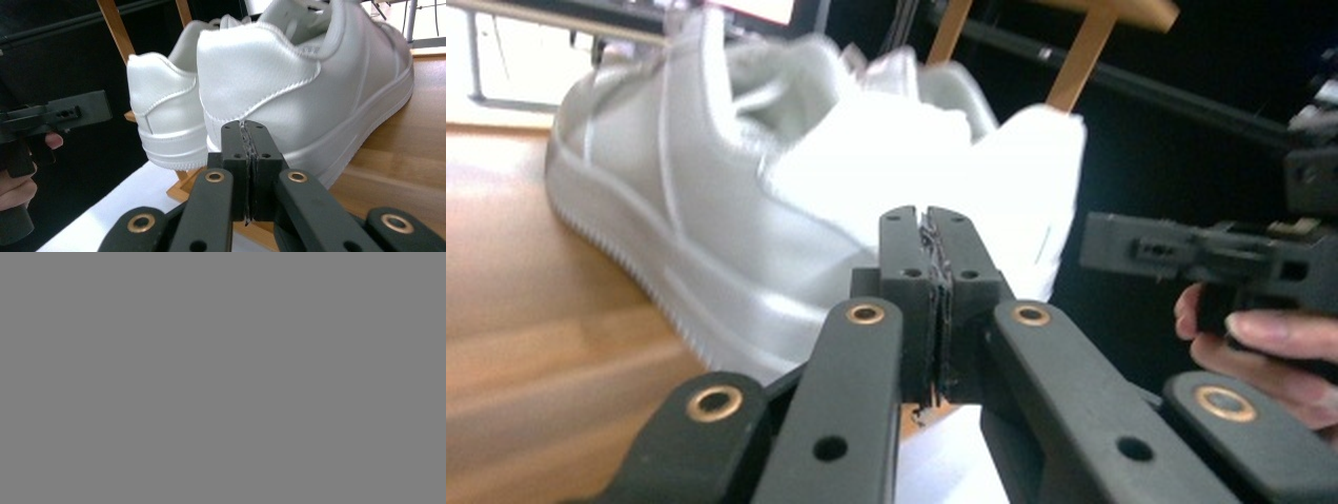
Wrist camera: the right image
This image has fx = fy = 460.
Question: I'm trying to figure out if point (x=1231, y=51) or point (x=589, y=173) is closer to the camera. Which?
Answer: point (x=589, y=173)

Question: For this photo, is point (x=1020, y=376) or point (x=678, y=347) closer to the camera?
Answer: point (x=1020, y=376)

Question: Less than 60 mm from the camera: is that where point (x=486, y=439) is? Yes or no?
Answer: no

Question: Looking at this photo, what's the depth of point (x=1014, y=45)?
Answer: 1284 mm

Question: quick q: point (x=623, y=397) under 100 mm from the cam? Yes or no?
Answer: no

